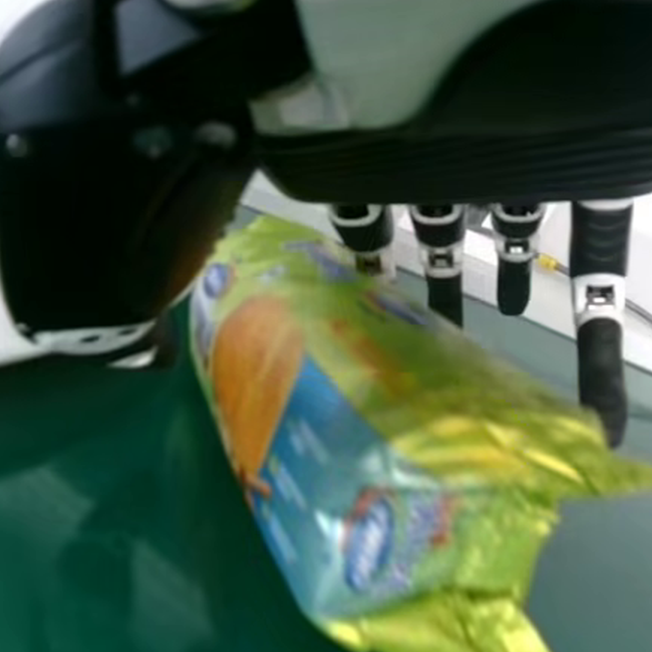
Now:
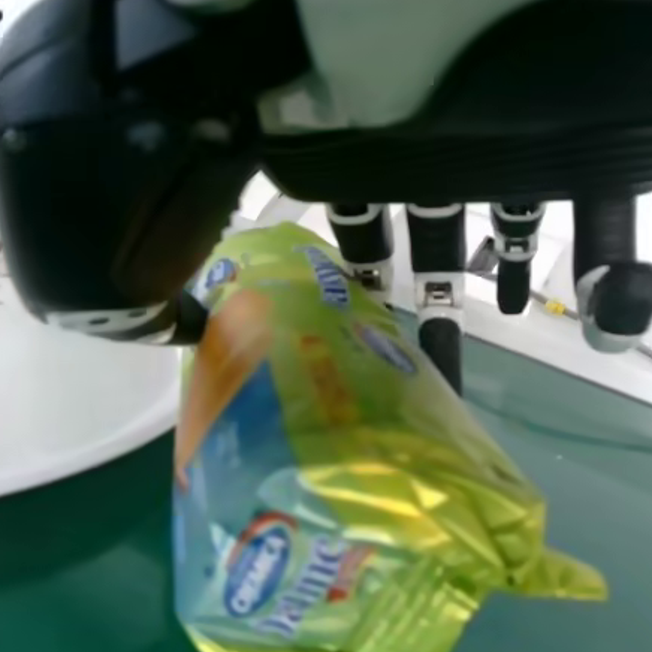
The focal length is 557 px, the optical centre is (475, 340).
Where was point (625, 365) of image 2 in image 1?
hidden
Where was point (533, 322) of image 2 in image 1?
hidden
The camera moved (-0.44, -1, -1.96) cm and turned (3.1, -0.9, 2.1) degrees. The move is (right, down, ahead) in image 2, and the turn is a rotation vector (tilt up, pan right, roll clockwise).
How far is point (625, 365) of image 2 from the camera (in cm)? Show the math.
In image 1: hidden, so can't triangulate
Depth ≈ 40.0 cm
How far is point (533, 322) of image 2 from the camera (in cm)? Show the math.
In image 1: hidden, so can't triangulate
Depth ≈ 41.3 cm
